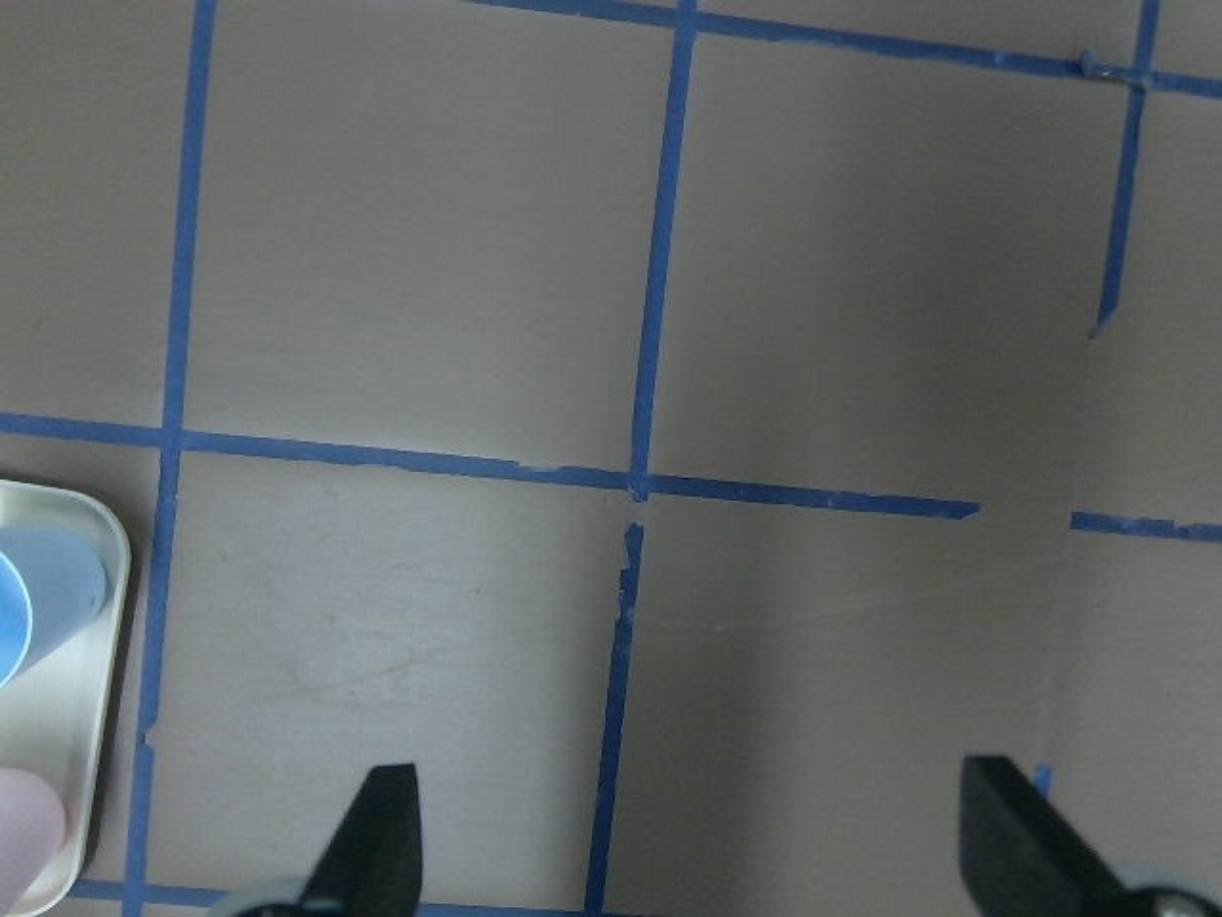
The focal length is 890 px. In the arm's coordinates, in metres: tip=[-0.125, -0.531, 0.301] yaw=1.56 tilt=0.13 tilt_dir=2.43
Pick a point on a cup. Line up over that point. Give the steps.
Cup: pixel (52, 577)
Going straight down, the gripper lands at: (597, 562)
Error right in the image: about -0.246 m
Error up in the image: about 0.007 m
Image right, in the arm's axes = (cos(yaw), sin(yaw)) = (cos(1.56), sin(1.56)) = (0.011, 1.000)
Image up, in the arm's axes = (-sin(yaw), cos(yaw)) = (-1.000, 0.011)
Move = error right * image right + error up * image up = -0.246 * (0.011, 1.000) + 0.007 * (-1.000, 0.011) = (-0.010, -0.246) m
New position = tip + move = (-0.125, -0.531) + (-0.010, -0.246) = (-0.135, -0.777) m
Length of the move = sqrt((-0.010)^2 + (-0.246)^2) = 0.246 m
Already lined up (within 0.02 m)? 0.246 >= 0.02, so no
